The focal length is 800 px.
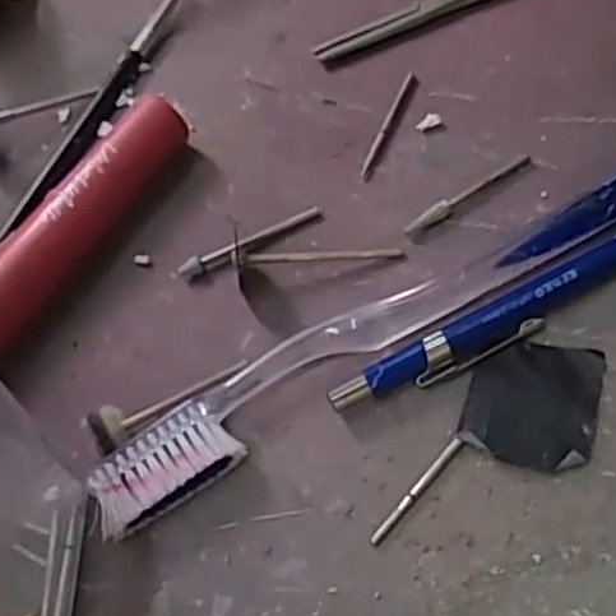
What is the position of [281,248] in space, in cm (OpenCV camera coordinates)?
(-0.7, -1.6, 23.6)

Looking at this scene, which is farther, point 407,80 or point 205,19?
point 205,19

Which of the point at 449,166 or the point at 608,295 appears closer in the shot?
the point at 608,295

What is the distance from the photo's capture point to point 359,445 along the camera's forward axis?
0.20 meters

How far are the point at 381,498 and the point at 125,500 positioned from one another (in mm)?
62

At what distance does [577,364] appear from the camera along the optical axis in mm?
201

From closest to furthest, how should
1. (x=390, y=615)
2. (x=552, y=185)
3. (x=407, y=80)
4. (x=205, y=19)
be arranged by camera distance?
1. (x=390, y=615)
2. (x=552, y=185)
3. (x=407, y=80)
4. (x=205, y=19)

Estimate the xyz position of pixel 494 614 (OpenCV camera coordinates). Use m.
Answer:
(0.043, 0.071, 0.173)

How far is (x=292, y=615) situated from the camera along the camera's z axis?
18.2cm

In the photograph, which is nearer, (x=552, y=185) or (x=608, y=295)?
(x=608, y=295)

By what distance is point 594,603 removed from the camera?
17.0cm

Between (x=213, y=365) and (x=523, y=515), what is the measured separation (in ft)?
0.30

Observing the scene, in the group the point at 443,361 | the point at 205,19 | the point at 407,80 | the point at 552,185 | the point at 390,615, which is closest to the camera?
the point at 390,615

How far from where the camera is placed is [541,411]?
0.19 metres

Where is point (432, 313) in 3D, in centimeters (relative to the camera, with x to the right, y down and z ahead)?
(3.4, 0.2, 21.2)

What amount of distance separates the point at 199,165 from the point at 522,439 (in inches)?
5.14

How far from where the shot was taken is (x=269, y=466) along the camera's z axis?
20.2cm

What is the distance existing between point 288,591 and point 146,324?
0.09 metres

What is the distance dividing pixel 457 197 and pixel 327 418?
0.249 ft

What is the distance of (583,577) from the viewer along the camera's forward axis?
0.569 ft

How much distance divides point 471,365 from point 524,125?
0.08m

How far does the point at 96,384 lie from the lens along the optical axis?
22.4 cm

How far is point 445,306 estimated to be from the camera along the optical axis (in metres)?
0.21
